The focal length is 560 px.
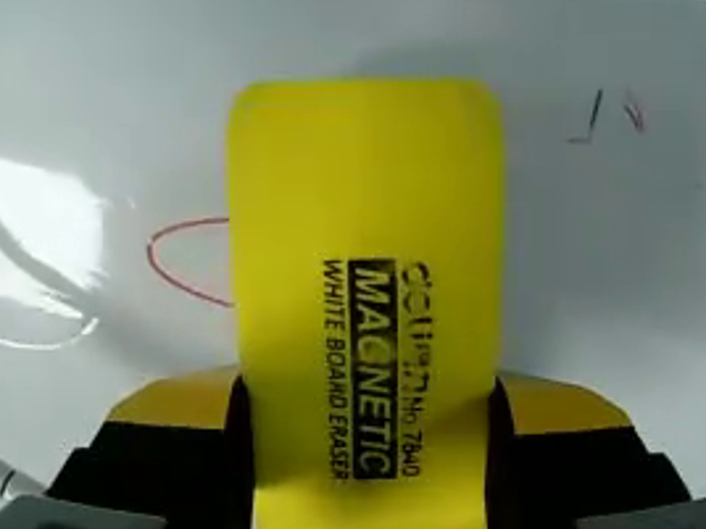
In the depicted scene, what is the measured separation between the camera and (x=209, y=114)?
0.488 ft

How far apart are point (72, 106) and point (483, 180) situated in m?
0.124

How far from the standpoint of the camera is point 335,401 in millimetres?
93

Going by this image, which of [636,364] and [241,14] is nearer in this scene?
[241,14]

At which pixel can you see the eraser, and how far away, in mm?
[370,309], 90 mm

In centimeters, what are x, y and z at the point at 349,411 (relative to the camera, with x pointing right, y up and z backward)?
(-0.1, -2.5, -9.3)

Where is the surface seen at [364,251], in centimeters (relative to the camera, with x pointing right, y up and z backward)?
(0.2, 0.2, -8.9)

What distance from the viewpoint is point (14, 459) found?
16.8cm

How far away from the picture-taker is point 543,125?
15.6 centimetres

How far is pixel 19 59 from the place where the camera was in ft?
0.462

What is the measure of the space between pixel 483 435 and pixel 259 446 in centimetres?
3.9

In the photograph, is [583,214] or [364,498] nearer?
[364,498]

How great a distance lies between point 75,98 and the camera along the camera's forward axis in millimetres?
145

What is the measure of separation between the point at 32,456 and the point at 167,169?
118 mm

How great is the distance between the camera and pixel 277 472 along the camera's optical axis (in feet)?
0.315

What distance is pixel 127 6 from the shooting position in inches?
5.52

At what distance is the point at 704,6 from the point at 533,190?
0.313 ft

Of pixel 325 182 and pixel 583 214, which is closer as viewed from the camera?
pixel 325 182
